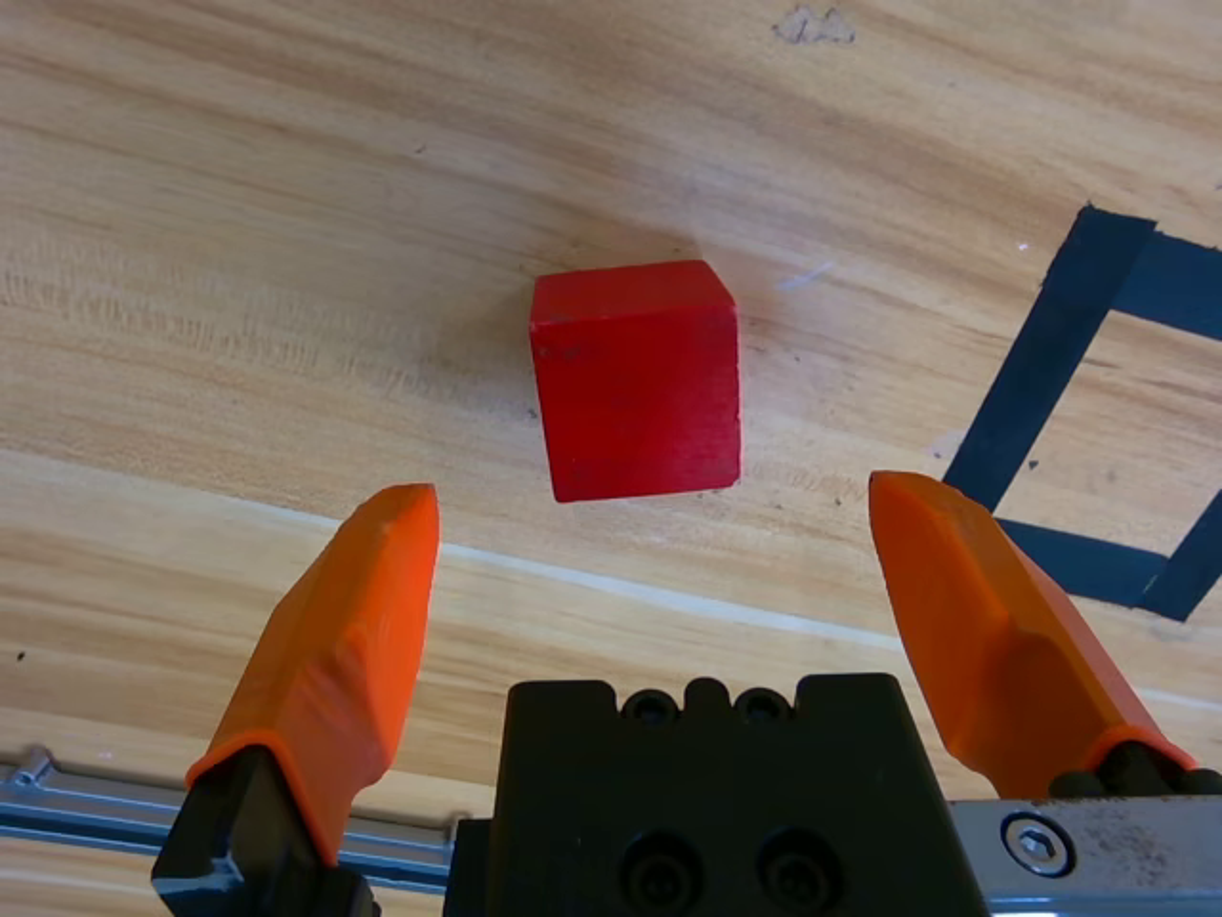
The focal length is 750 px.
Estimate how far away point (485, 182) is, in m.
0.17
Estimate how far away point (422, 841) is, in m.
0.25
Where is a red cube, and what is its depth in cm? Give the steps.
Pixel: (634, 344)
Edge pixels: (540, 390), (737, 371)
Apparent span = √((737 − 540)² + (390 − 371)²) = 198 px
Actual span ≈ 3.9 cm
Depth = focal length × actual span ÷ apparent span = 750 × 3.9 ÷ 198 = 14.8 cm
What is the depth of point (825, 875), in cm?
6.3
